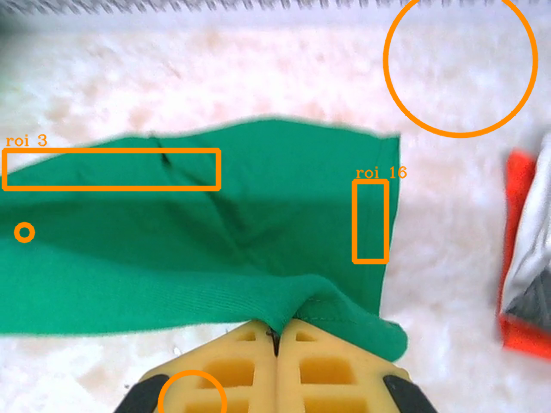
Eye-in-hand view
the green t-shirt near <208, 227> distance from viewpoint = 13.5in
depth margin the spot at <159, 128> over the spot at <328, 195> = 4.0in
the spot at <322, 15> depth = 21.0in
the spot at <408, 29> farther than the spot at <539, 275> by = 9.9in
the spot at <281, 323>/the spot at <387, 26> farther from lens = the spot at <387, 26>
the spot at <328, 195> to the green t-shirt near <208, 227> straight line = 5.1in
